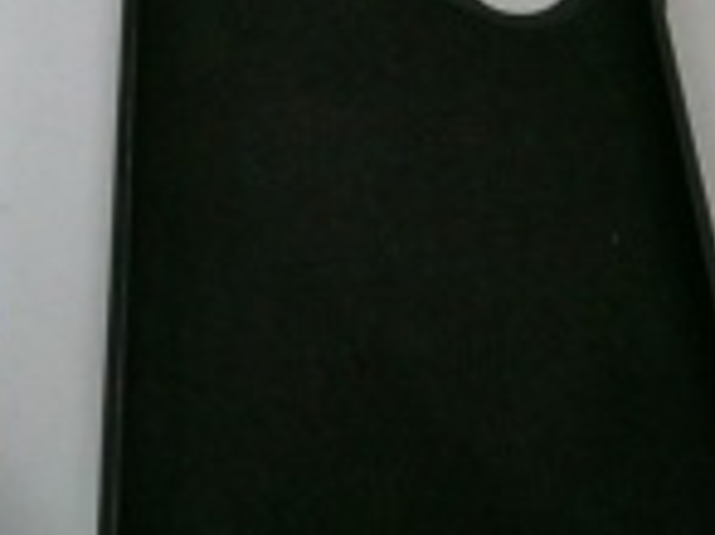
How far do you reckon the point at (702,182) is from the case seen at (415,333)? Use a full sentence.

From the point at (702,182) to the case seen at (415,333) it is 1.8 inches.

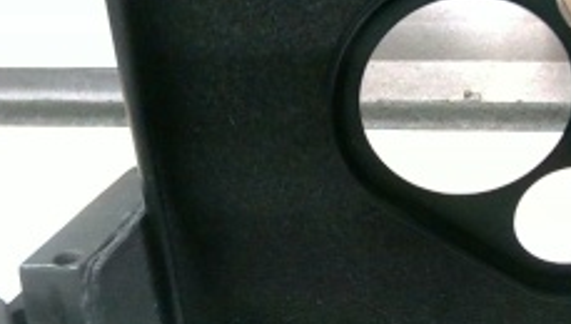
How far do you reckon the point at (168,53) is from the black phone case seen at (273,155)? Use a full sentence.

From the point at (168,53) to the black phone case seen at (273,155) it is 0.7 inches.

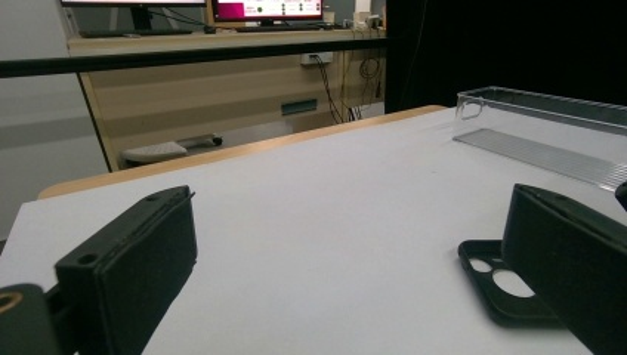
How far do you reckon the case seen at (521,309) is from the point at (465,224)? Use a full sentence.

From the case seen at (521,309) to the point at (465,224) it is 4.1 inches.

